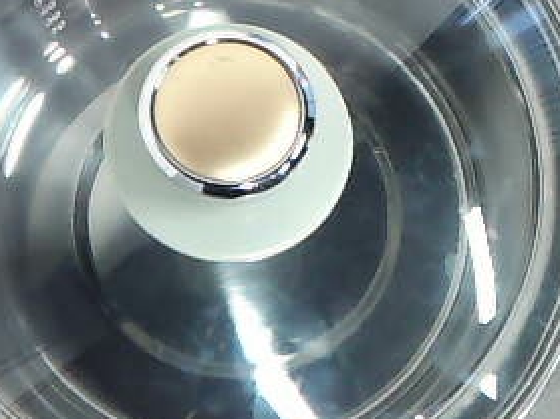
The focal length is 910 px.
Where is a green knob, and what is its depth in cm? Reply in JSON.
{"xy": [224, 140], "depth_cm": 23.7}
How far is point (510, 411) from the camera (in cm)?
29.2
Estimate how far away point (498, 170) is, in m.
0.363
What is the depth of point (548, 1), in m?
0.310
